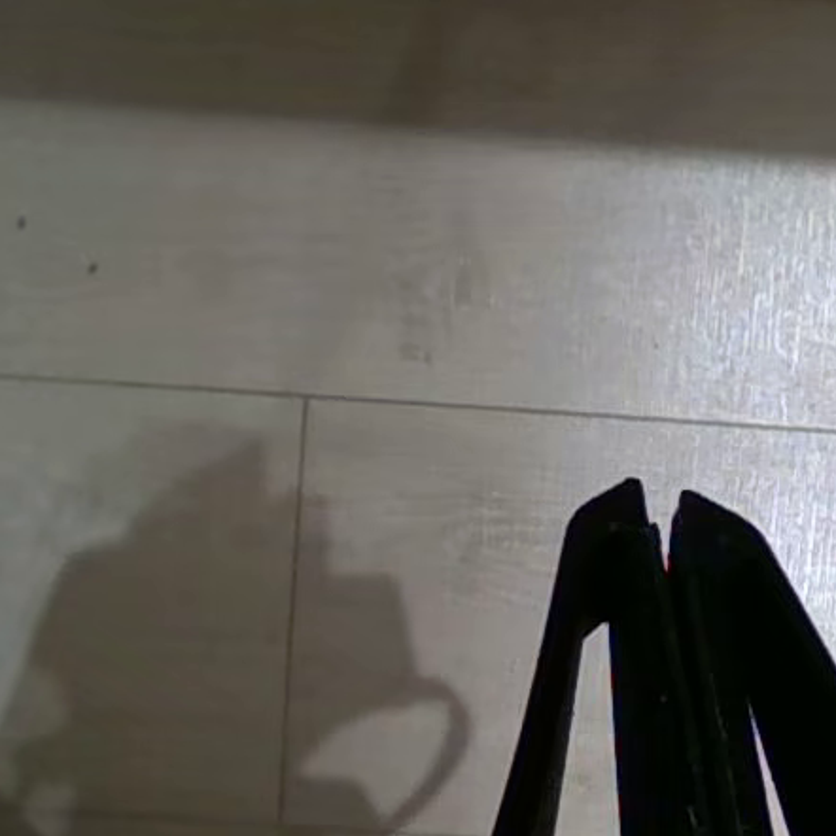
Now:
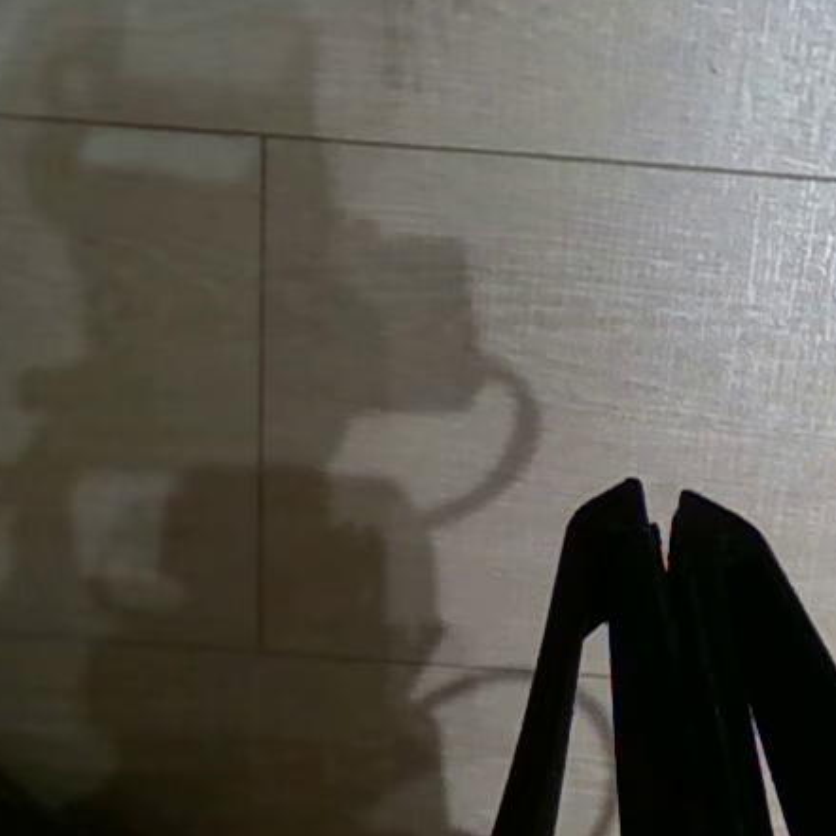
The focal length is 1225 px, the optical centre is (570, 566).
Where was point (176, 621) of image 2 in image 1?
[207, 798]
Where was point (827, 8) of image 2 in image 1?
[739, 302]
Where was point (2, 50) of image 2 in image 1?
[108, 335]
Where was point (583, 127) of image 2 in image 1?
[556, 389]
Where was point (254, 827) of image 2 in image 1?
out of view
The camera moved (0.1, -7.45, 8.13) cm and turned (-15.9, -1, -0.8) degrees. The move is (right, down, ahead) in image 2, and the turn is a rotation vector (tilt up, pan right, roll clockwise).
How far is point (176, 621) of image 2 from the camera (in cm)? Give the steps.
In image 1: (207, 798)
Lens distortion: small
Corrected for the turn = (207, 798) rotated by (15.9, 1, 0.8) degrees = (234, 450)
Shift in y = 450 - 621 = -171 px
Pixels from centre = 450 - 566 = -116 px
Depth = (focal length × move down - pixels from centre × move ahead) / shift = (1225 × (-7.45) - (-116) × 8.13) / (-171) = (-9126.25 - (-943.08)) / (-171) = -8183.17 / (-171) = 47.9 cm
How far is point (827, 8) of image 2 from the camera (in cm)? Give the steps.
In image 1: (739, 302)
Lens distortion: small
Corrected for the turn = (739, 302) rotated by (15.9, 1, 0.8) degrees = (787, -85)
Shift in y = -85 - 8 = -93 px
Pixels from centre = -85 - 566 = -651 px
Depth = (focal length × move down - pixels from centre × move ahead) / shift = (1225 × (-7.45) - (-651) × 8.13) / (-93) = (-9126.25 - (-5292.63)) / (-93) = -3833.62 / (-93) = 41.2 cm
